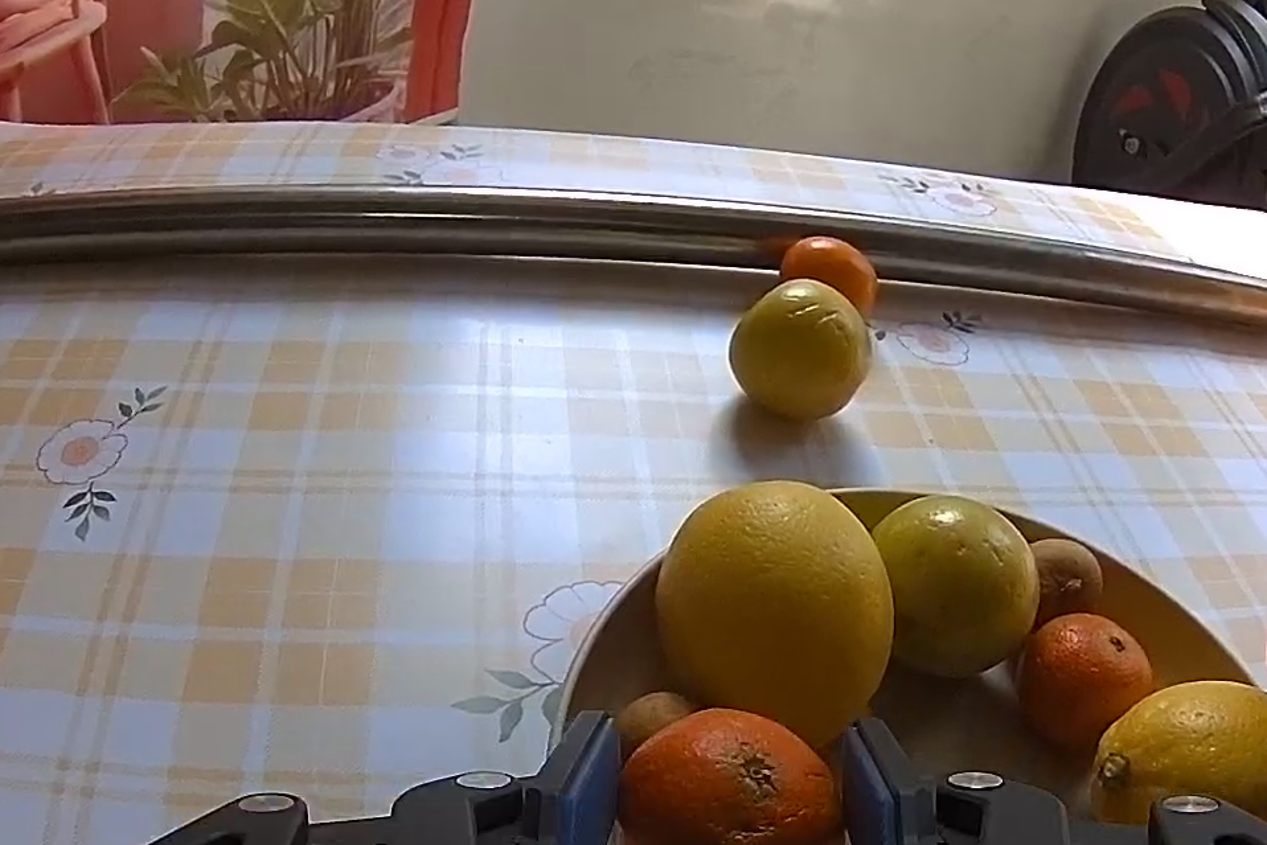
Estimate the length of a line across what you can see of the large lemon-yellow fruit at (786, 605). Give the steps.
Physical size ~ 5.4 cm
Endpoints: (664, 558), (890, 646)
Size in pixels = sqrt((890 - 664)**2 + (646 - 558)**2) = 243 px
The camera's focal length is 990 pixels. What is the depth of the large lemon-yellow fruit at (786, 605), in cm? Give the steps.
Distance = focal length * physical size / size in pixels = 990 * 5.4 / 243 = 22.0 cm
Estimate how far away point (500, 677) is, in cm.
24.1
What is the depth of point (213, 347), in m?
0.312
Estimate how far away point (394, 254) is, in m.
0.369
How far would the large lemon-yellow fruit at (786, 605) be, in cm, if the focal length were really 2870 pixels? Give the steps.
Distance = focal length * physical size / size in pixels = 2870 * 5.4 / 243 = 63.8 cm
